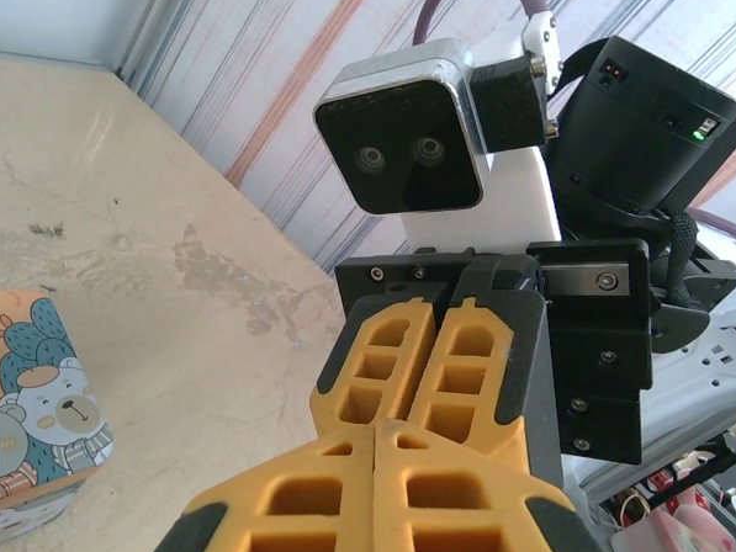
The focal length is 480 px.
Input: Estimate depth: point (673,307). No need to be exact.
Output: 22 cm
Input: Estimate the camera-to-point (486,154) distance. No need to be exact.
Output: 14 cm
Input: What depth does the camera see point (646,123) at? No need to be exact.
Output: 17 cm
